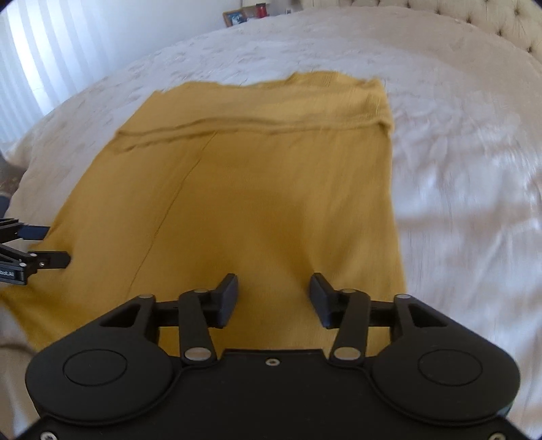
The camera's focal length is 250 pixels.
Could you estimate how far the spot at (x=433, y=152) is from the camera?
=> 0.232 m
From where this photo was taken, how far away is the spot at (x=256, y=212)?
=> 0.202 m
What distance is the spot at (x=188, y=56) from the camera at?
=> 0.621 m
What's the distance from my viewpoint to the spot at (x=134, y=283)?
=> 0.173 m
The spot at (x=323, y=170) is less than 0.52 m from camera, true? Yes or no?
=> yes
